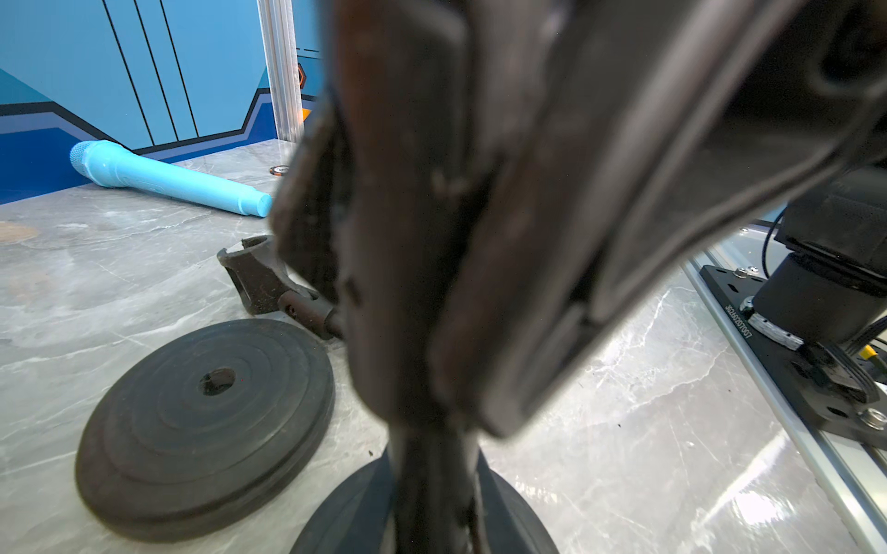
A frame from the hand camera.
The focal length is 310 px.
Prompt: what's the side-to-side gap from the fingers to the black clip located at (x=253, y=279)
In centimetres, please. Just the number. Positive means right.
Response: -12.5

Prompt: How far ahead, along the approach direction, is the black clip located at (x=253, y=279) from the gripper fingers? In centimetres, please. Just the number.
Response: 12.7

